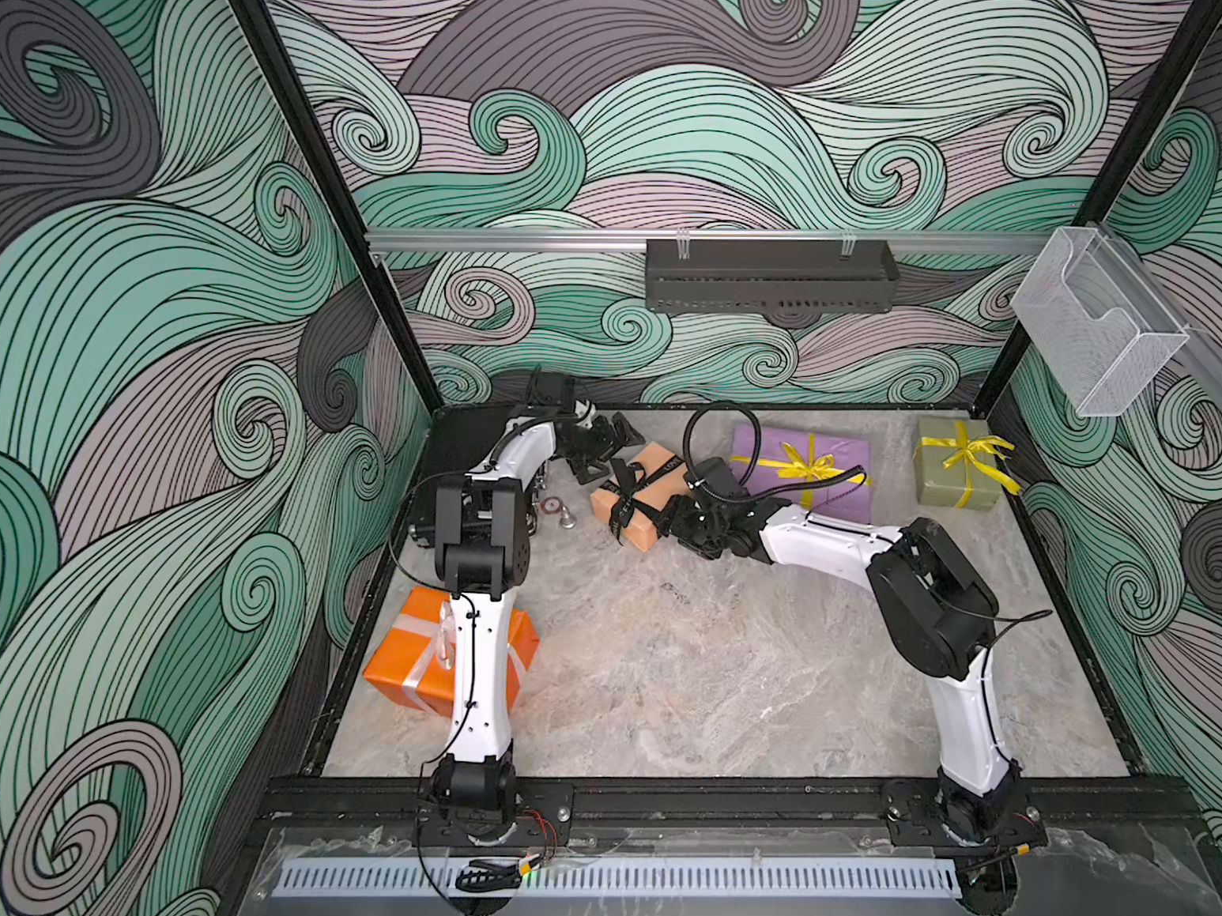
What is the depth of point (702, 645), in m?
0.902
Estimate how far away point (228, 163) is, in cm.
71.9
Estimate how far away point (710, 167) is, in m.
0.898
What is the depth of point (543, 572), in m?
0.987
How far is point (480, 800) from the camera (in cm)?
64.9
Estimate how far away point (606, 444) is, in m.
0.973
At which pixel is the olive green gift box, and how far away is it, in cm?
(956, 461), 105.4 cm
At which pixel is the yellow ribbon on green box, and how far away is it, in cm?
(972, 453), 106.2 cm
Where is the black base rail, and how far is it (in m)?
(294, 812), 0.759 m
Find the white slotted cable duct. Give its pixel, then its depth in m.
(367, 876), 0.710 m
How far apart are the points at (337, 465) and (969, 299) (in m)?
1.158
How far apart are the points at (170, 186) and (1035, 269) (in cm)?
119.6
